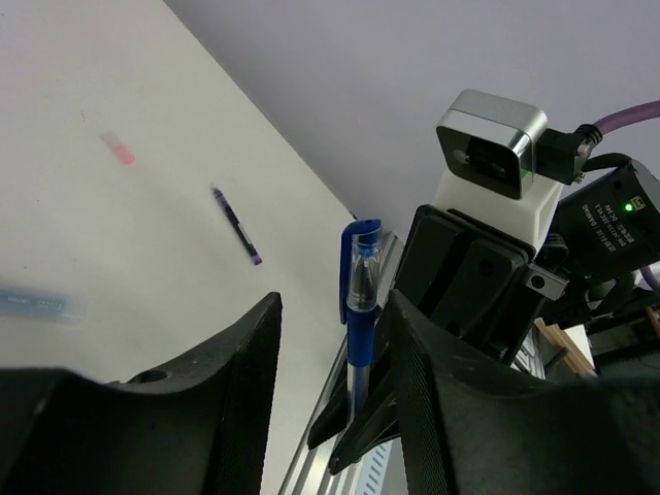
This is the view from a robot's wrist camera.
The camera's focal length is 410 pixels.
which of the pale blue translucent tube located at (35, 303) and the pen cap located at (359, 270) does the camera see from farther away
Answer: The pale blue translucent tube, it's more distant.
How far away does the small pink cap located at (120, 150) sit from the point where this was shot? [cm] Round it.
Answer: Approximately 46 cm.
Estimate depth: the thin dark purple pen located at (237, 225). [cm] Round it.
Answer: Roughly 52 cm from the viewpoint.
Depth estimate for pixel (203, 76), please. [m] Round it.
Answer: About 0.62 m from the camera.
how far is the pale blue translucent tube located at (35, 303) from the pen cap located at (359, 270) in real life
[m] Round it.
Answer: I'd say 0.32 m.
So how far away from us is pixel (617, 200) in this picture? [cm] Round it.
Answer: About 21 cm from the camera.
